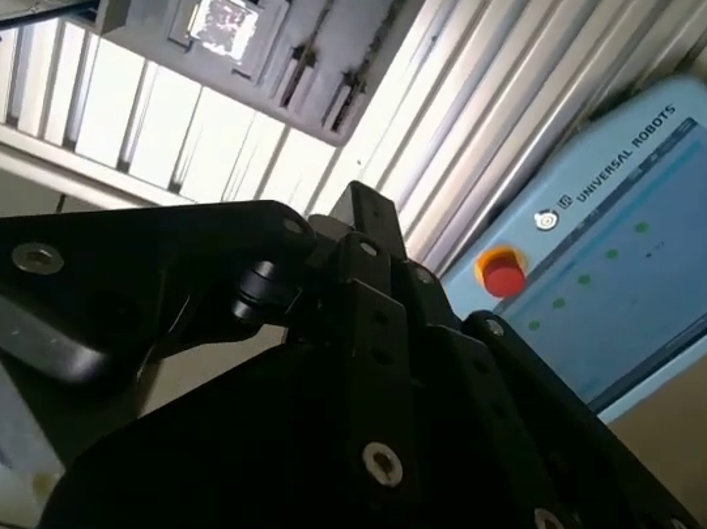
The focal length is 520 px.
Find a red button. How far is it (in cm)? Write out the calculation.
Position in the image: (505, 280)
Edge pixels: (483, 284), (522, 271)
Span in pixels = sqrt((522 - 483)^2 + (284 - 271)^2) = 41 px
True span ≈ 2.8 cm
Distance from the camera = focal length * true span / span in pixels = 520 * 2.8 / 41 = 35.5 cm
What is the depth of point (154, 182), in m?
0.387
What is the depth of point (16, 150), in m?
0.378
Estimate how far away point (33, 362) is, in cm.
6.6
